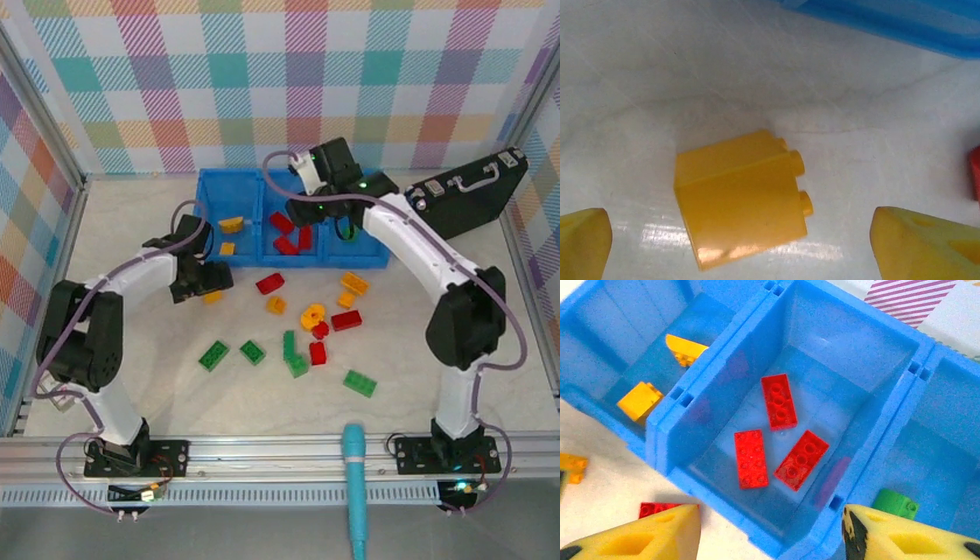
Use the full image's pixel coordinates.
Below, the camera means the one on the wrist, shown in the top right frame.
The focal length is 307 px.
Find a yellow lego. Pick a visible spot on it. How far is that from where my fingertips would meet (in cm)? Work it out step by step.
Where the fingertips would meet: at (740, 224), depth ≈ 9.3 cm
Yellow lego: at (740, 198), depth ≈ 9.8 cm
Forward = object depth − fingertip depth = 9.8 − 9.3 = 0.5 cm
Right of the fingertips ≈ 0.0 cm
Down from the fingertips ≈ -0.7 cm
Distance = √(forward² + right² + down²) = √(0.5² + 0.0² + (-0.7)²) = 0.9 cm
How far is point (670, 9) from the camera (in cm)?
11.3
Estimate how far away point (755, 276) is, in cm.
13.9
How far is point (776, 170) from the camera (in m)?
0.098
